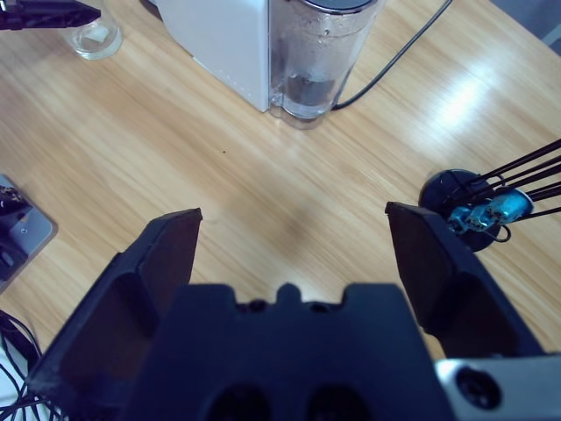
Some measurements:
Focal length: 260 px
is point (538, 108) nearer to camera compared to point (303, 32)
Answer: No.
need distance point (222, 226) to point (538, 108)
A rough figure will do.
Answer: 0.50 m.
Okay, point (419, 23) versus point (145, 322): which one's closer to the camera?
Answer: Point (145, 322).
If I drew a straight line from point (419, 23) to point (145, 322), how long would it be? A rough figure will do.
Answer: 0.52 m.
